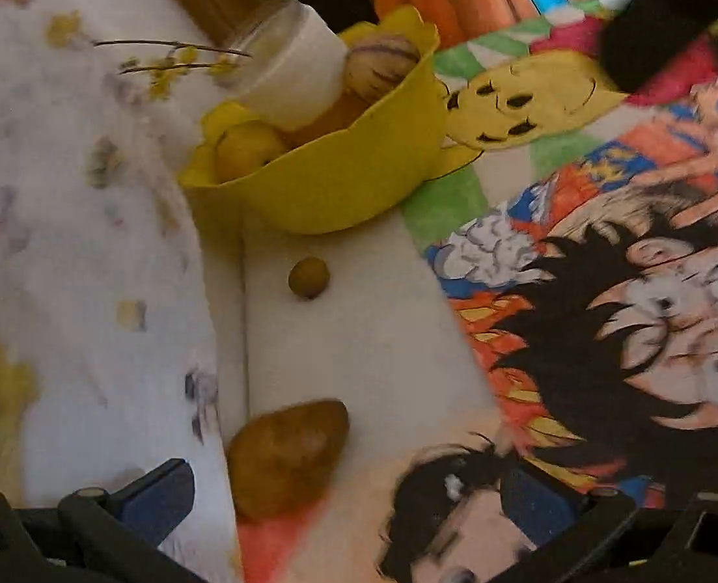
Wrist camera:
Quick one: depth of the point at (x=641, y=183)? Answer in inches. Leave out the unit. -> 10.1
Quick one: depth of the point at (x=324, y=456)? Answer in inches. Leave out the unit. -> 8.9
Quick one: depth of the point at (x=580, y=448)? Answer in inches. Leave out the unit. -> 7.4
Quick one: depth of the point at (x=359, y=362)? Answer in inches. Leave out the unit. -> 11.1
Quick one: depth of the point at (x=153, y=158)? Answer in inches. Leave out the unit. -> 11.4
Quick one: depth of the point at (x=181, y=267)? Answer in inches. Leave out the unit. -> 9.9
